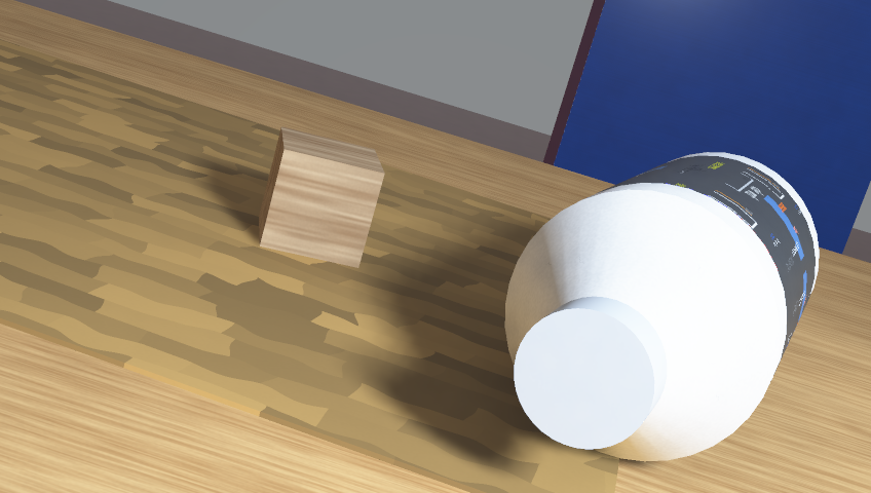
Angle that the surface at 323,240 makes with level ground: 90 degrees
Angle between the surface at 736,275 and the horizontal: 51 degrees
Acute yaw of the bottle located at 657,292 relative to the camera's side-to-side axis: 67 degrees
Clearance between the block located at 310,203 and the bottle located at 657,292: 0.066 m
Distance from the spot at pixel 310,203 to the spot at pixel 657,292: 0.150 m
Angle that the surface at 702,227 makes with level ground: 35 degrees
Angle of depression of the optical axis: 15 degrees
